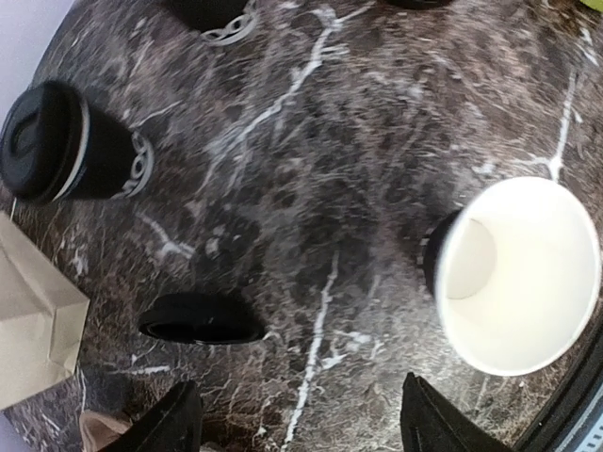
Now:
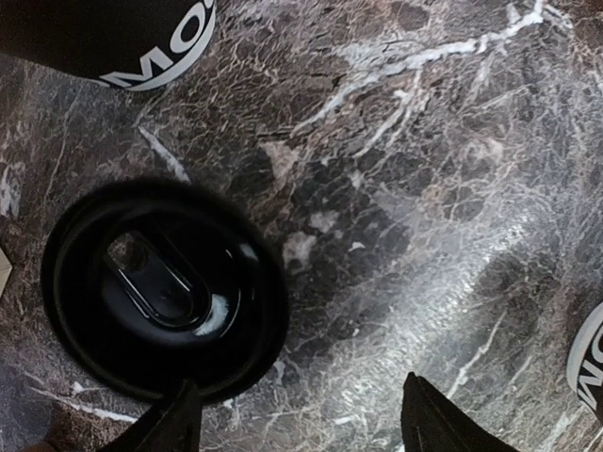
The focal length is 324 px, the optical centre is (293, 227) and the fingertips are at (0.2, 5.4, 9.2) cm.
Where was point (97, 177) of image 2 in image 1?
[123, 240]
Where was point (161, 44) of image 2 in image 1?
[129, 177]
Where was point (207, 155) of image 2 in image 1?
[166, 216]
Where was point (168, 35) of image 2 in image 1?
[129, 173]
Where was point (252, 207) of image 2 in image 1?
[189, 233]
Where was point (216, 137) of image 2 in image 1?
[167, 207]
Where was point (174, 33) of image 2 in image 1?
[131, 170]
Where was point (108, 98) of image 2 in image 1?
[119, 202]
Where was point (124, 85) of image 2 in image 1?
[121, 197]
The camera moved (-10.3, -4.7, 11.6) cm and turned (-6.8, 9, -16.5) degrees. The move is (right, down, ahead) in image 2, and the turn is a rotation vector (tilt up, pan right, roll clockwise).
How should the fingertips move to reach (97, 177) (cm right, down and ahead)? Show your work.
In image 1: (123, 240)
Lens distortion: too large to triangulate
Depth by eye ≈ 12.4 cm
Right of the camera ≈ -8.7 cm
Down from the camera ≈ -2.2 cm
From the fingertips = (right, down, depth) - fingertips = (-8.7, -2.2, 12.4) - (0.2, 5.4, 9.2) = (-8.9, -7.6, 3.2) cm
Between the fingers? no
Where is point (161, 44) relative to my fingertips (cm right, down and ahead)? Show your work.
In image 1: (129, 177)
Lens distortion: too large to triangulate
Depth by eye ≈ 8.8 cm
Right of the camera ≈ -4.3 cm
Down from the camera ≈ -6.0 cm
From the fingertips = (right, down, depth) - fingertips = (-4.3, -6.0, 8.8) - (0.2, 5.4, 9.2) = (-4.5, -11.4, -0.4) cm
Between the fingers? no
